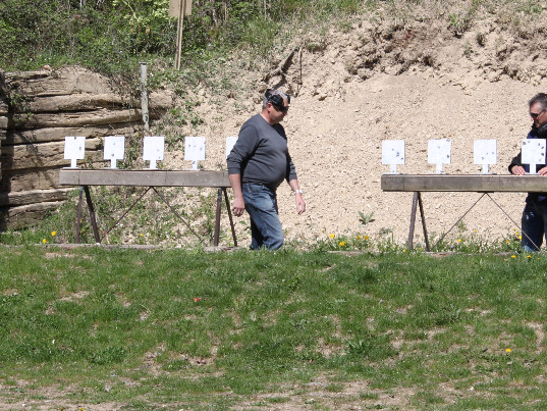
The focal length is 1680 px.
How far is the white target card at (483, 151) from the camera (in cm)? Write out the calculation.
Edges: (485, 139), (485, 164)
Actual size ≈ 25.9 cm
Apparent size = 164 − 139 = 25 px
Distance = focal length × actual size ÷ apparent size = 1680 × 25.9 ÷ 25 = 1740.5 cm
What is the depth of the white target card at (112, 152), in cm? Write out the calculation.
Edges: (114, 136), (113, 168)
Actual size ≈ 37.0 cm
Apparent size = √((114 − 113)² + (168 − 136)²) = 32 px
Distance = focal length × actual size ÷ apparent size = 1680 × 37.0 ÷ 32 = 1942.5 cm
